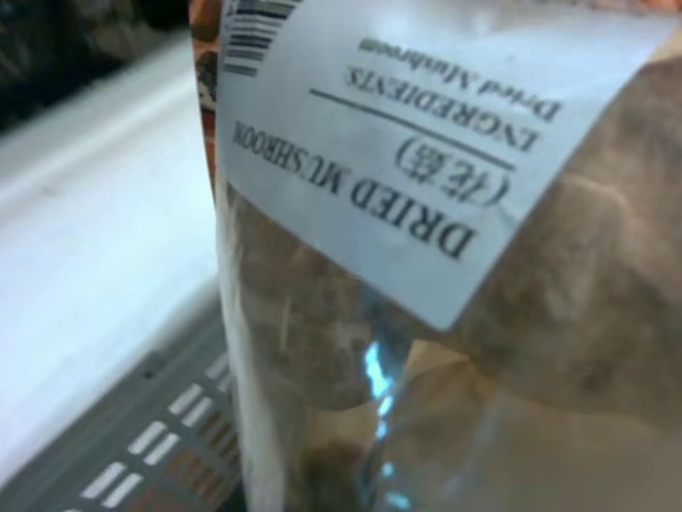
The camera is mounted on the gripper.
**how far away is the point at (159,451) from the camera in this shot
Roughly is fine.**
36 cm.

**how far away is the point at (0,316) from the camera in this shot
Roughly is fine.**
37 cm.

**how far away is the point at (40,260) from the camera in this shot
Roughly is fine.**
37 cm.

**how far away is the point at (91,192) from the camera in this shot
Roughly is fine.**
38 cm.

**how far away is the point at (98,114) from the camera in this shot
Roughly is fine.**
38 cm.

